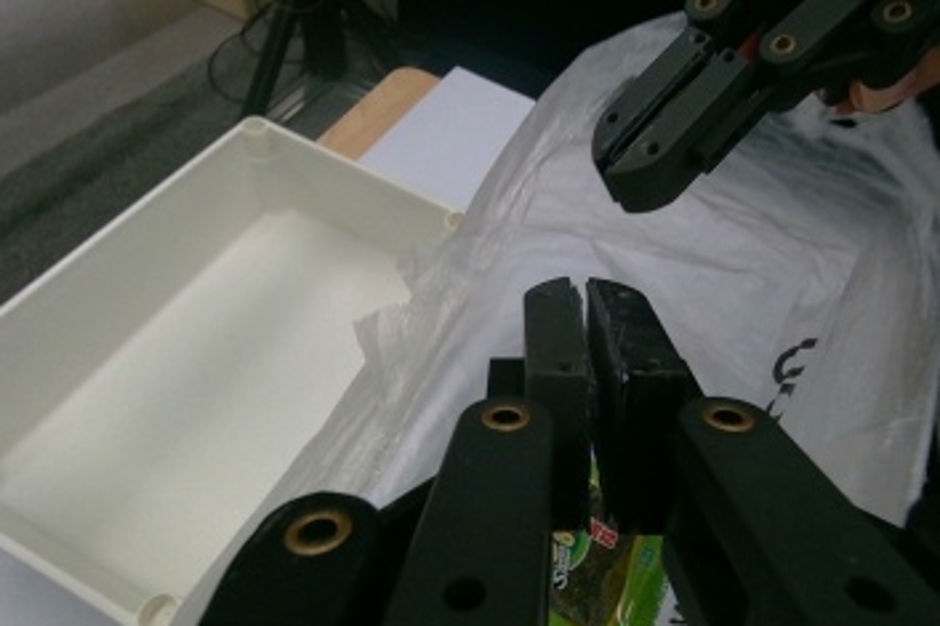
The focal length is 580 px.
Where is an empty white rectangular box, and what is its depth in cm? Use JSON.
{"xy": [158, 400], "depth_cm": 38.7}
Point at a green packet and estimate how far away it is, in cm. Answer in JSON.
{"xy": [611, 582], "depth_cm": 34.4}
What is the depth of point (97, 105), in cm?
151.1
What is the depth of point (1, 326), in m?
0.322
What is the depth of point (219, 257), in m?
0.452
